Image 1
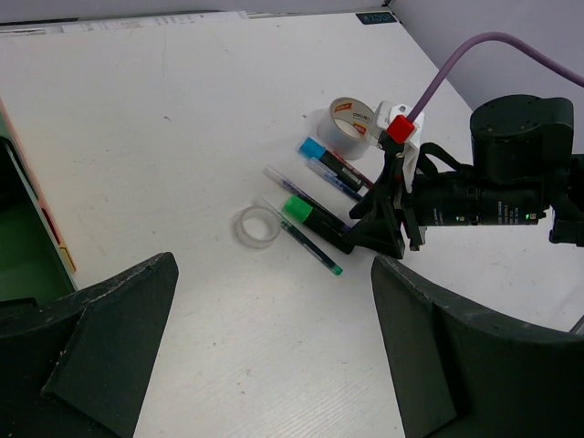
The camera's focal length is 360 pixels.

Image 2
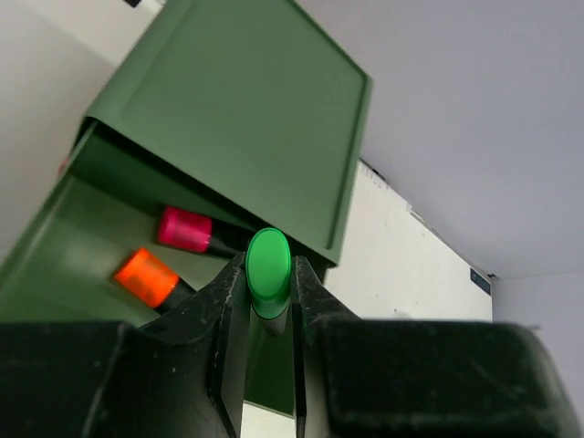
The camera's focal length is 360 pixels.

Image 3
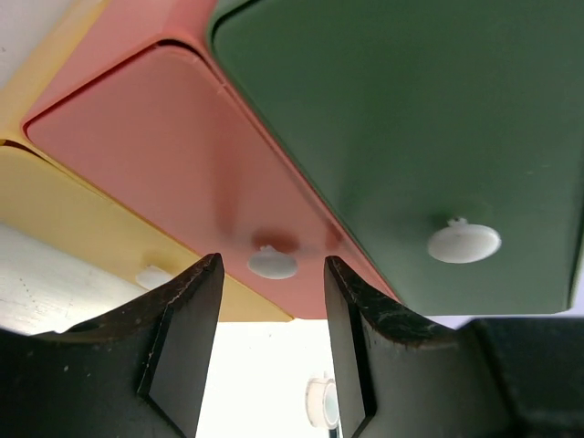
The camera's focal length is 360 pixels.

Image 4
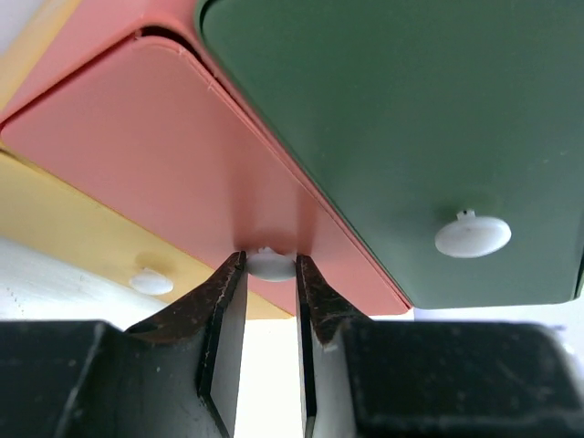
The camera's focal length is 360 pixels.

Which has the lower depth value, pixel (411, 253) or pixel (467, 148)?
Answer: Pixel (467, 148).
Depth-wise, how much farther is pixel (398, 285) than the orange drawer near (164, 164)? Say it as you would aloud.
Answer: Six centimetres.
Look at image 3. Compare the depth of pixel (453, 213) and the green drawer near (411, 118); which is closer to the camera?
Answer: The green drawer near (411, 118).
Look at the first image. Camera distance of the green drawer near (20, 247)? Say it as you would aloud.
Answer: Thirty-five centimetres.
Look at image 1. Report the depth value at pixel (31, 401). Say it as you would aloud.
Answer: Seven centimetres.
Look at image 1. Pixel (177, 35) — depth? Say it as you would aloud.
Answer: Fifty-four centimetres.
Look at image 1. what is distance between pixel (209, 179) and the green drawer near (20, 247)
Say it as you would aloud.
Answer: Twenty-one centimetres.
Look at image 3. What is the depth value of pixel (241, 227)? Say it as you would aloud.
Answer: Fourteen centimetres.
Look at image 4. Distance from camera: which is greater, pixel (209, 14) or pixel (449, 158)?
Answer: Pixel (449, 158).
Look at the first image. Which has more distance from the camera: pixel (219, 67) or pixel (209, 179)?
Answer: Pixel (219, 67).
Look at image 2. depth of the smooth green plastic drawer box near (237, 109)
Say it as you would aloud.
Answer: Twenty-four centimetres.
